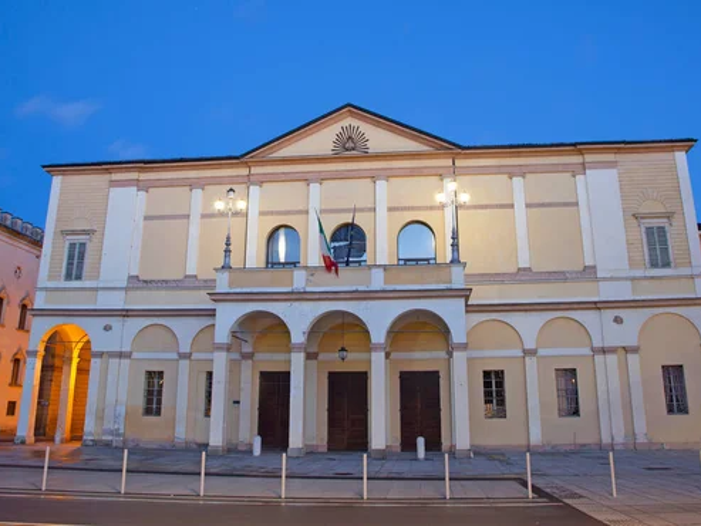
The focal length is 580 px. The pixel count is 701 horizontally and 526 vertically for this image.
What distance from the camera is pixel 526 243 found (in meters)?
24.1

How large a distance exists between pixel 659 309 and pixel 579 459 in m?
7.52

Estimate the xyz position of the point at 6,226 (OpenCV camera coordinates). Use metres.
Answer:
(-19.88, -2.10, 33.89)

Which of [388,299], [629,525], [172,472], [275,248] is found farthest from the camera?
[275,248]

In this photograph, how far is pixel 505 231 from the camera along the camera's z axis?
79.9 ft

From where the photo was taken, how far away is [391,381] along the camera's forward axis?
2334 cm

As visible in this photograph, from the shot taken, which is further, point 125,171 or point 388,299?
point 125,171

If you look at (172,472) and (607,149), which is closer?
(172,472)

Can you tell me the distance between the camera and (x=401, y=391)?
23333 millimetres

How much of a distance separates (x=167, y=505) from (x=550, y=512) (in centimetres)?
737

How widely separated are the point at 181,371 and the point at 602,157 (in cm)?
2021

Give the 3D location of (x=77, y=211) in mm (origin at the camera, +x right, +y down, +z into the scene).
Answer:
(-12664, -2412, 27135)

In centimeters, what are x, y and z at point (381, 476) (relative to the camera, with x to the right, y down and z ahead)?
(85, 576, 1555)

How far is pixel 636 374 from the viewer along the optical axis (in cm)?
2234

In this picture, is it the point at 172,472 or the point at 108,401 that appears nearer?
the point at 172,472

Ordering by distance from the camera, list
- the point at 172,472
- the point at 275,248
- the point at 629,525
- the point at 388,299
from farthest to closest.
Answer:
the point at 275,248
the point at 388,299
the point at 172,472
the point at 629,525

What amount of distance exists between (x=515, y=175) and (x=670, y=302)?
8.05m

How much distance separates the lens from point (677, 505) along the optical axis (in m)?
11.1

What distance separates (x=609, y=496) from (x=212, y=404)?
559 inches

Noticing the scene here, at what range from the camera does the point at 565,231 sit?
953 inches

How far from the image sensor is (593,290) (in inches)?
919

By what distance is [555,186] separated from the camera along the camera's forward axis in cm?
2472

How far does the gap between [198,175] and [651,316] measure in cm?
2043
